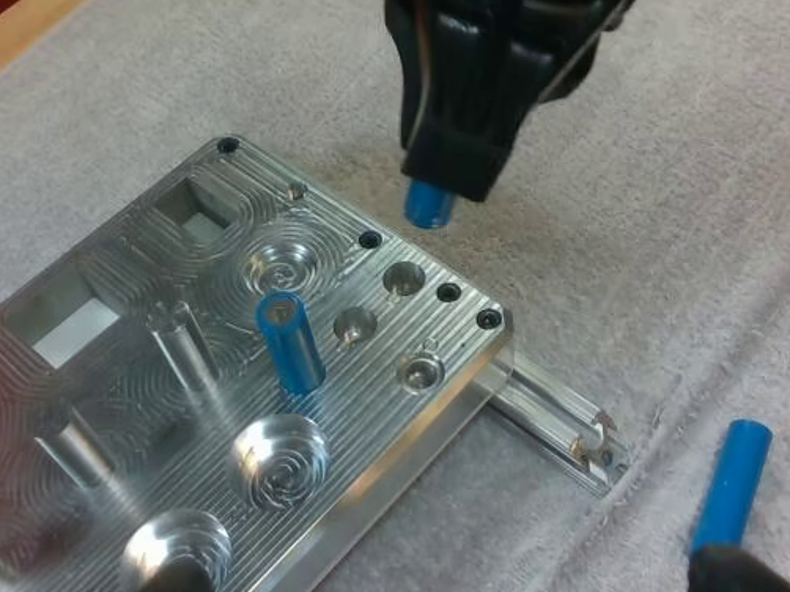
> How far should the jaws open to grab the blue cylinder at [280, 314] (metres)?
about 0.017 m
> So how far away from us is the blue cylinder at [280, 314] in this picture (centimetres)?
about 35.2 cm
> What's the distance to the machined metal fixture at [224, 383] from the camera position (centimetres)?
about 39.2 cm
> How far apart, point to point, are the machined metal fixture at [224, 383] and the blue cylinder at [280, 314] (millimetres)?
about 56 mm
